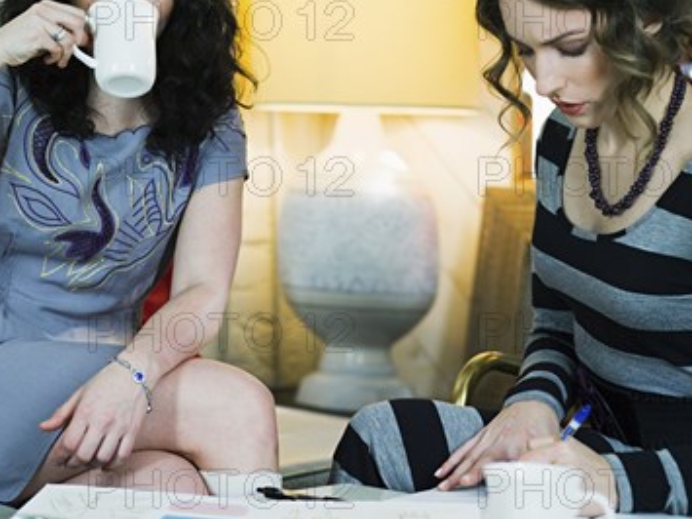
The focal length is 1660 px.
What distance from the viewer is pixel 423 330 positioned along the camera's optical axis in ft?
13.7

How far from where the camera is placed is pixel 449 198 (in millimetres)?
4161

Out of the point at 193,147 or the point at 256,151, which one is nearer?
the point at 193,147

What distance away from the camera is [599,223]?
75.1 inches

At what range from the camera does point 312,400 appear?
3920 millimetres

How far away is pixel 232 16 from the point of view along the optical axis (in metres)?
2.16

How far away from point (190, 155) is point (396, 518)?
0.66m

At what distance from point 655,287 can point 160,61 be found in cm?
69

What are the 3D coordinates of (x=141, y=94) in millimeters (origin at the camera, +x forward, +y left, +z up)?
(1905, 236, 190)

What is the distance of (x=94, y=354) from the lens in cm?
193

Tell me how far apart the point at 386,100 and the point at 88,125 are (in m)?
1.79

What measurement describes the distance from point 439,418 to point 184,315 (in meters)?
0.32

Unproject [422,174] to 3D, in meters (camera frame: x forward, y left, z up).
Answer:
(4.19, -0.19, 0.21)

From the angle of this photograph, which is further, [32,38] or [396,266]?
[396,266]

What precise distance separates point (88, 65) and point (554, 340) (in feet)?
2.18

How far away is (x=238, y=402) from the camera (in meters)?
1.89

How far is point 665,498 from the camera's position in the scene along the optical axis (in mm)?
1654

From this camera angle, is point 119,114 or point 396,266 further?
point 396,266

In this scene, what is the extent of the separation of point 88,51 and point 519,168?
2095mm

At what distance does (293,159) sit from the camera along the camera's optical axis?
417 centimetres

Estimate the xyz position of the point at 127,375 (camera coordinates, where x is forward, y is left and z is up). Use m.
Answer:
(1.82, 0.24, -0.13)
